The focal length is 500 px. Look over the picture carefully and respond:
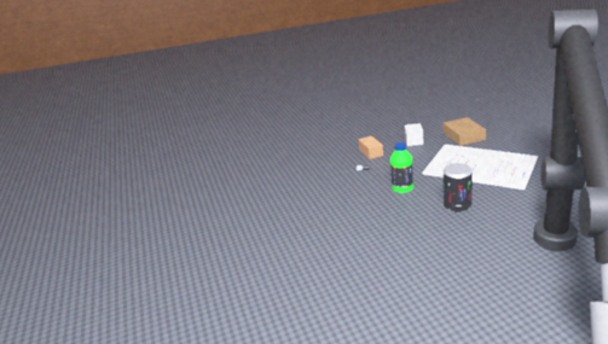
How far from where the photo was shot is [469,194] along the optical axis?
120.2 centimetres

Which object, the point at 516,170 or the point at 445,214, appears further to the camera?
the point at 516,170

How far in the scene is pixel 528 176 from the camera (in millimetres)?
1322

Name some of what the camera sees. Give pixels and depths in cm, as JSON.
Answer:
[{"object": "bottle", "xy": [401, 169], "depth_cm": 132.0}, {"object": "can", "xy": [457, 187], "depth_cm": 118.6}, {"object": "box", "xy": [370, 147], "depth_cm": 154.6}]

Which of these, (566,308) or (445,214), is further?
(445,214)

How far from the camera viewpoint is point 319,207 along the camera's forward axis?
135.2cm

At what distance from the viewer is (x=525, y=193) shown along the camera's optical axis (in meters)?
1.25

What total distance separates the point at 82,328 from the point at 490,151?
116.5 centimetres

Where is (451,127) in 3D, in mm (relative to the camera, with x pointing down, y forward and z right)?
(-150, 1603, 494)

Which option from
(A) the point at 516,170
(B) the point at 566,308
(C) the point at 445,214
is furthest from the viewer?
(A) the point at 516,170

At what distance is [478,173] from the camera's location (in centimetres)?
138.3

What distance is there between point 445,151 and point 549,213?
549 mm

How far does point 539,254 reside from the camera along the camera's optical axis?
40.52 inches

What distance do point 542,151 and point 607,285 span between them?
3.002 feet

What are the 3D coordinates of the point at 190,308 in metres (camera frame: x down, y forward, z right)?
(0.283, 1.075, -0.228)

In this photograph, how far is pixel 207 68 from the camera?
109.96 inches

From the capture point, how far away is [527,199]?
1223 millimetres

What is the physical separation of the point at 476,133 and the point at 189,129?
3.566 feet
